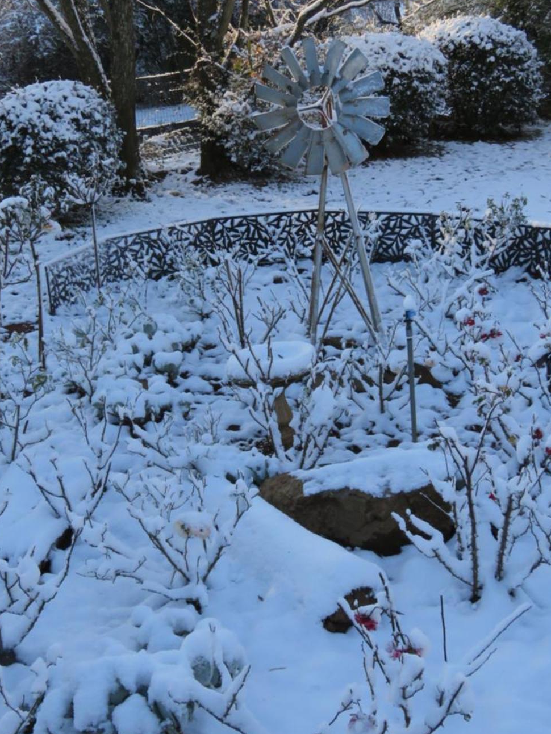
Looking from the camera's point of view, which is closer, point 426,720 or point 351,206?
point 426,720

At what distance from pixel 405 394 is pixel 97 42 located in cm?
1300

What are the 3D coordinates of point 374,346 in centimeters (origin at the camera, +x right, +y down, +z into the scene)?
(60, -13, 465)

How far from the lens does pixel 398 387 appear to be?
4489mm

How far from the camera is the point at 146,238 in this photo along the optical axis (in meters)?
6.55

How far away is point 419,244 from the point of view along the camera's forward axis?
18.6 ft

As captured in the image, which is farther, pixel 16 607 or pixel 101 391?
pixel 101 391

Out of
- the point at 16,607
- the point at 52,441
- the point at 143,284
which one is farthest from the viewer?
the point at 143,284

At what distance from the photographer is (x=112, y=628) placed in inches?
108

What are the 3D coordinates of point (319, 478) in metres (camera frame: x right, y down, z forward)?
(0.19, 0.48, 3.33)

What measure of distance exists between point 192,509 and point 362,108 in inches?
105

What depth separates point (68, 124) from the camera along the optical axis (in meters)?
7.66

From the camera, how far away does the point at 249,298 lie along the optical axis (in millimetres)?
5986

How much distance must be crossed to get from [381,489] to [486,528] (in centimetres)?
46

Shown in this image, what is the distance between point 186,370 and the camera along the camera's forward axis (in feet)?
16.2

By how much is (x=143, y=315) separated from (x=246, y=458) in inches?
75.5

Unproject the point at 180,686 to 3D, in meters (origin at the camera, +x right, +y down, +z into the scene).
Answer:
(-0.25, 0.84, 2.05)

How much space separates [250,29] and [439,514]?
1208 centimetres

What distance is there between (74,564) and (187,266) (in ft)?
10.3

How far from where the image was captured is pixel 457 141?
37.3 feet

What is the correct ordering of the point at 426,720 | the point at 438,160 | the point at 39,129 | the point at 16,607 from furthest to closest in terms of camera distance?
the point at 438,160 > the point at 39,129 > the point at 16,607 > the point at 426,720

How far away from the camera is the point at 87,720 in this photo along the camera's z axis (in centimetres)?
217

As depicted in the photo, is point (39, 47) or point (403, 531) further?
point (39, 47)
